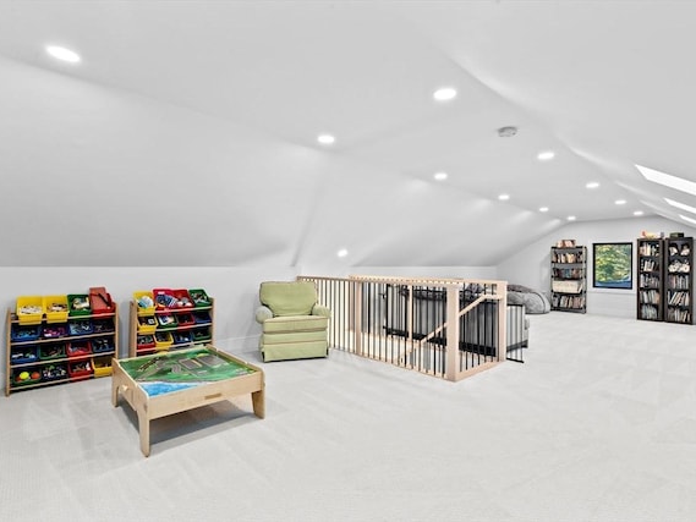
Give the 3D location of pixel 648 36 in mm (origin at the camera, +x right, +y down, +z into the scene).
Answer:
(1115, -833, 1373)

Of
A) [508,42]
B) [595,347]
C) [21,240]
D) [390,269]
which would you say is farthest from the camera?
[390,269]

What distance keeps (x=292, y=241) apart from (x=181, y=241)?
1.57 meters

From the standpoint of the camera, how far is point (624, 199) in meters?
6.89

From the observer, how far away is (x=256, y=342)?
573 centimetres

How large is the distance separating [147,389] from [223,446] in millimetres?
684

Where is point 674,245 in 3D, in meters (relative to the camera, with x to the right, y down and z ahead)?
(7.28, -0.36, 8.26)

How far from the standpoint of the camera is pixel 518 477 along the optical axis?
7.36 feet

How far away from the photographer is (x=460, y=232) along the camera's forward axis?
8.11 meters

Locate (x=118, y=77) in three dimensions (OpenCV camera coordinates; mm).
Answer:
(-1606, -1284, 2654)

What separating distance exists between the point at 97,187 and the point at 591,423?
4800 mm

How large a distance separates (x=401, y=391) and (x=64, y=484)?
2669mm

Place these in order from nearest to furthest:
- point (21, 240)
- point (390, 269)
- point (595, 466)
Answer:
point (595, 466), point (21, 240), point (390, 269)

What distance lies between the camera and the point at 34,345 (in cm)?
398

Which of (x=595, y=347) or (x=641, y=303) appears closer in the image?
(x=595, y=347)

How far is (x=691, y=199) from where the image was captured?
4.56 meters

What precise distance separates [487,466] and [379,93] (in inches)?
106

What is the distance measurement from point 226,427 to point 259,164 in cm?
263

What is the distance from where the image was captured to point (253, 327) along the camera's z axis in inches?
227

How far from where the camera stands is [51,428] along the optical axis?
295 centimetres

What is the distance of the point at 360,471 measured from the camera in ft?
7.60

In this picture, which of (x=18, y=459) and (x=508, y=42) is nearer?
(x=508, y=42)

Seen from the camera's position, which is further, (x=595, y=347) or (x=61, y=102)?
(x=595, y=347)
